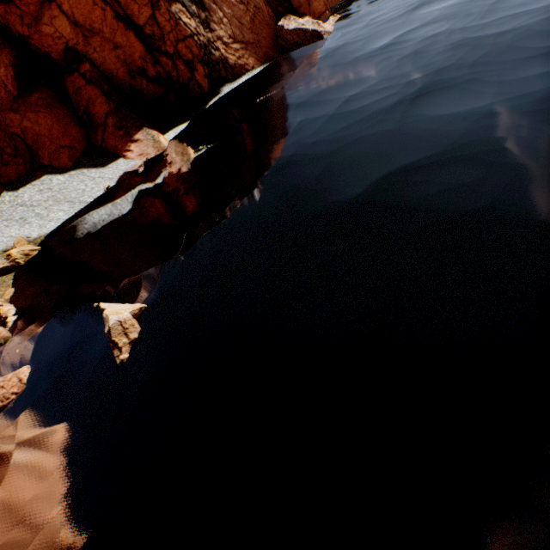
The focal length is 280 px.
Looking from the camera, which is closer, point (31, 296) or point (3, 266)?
point (31, 296)

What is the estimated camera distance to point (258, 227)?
40.0 ft

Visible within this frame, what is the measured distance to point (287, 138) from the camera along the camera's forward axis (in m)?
17.0

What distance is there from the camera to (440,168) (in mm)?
10688

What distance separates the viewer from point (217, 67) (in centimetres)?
2934

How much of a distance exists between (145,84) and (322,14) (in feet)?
90.2

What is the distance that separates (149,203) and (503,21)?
25.5m

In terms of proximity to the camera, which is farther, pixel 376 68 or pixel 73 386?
pixel 376 68

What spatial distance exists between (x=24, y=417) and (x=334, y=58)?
31.7m

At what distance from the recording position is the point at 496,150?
1030cm

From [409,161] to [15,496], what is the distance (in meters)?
17.6

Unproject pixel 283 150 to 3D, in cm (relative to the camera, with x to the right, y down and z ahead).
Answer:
(48, -727, 1611)

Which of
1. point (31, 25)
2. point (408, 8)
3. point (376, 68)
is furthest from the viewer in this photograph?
point (408, 8)

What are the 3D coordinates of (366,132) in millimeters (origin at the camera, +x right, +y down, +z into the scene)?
(4782, -7431, 14367)

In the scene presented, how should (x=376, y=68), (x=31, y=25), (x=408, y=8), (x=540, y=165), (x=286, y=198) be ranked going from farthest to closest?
(x=408, y=8)
(x=31, y=25)
(x=376, y=68)
(x=286, y=198)
(x=540, y=165)

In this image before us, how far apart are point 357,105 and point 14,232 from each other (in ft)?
84.7

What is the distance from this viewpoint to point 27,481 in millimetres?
7965

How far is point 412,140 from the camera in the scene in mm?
12523

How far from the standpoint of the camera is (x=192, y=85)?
2834 cm

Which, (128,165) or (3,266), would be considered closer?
(3,266)

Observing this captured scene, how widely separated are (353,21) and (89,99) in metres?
29.5

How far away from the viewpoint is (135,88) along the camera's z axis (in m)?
26.8

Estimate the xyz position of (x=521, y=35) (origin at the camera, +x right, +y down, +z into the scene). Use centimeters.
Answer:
(1393, -1354, 1555)
